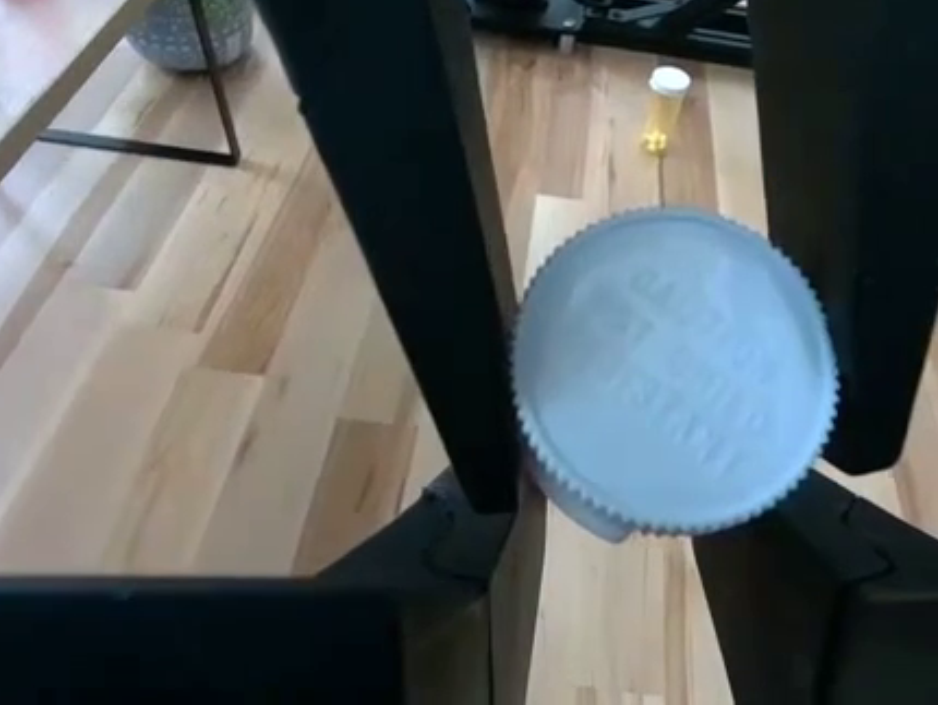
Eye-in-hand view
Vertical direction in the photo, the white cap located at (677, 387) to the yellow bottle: up.
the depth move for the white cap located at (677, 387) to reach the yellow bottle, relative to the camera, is farther
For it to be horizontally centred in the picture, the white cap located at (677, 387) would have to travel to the left.
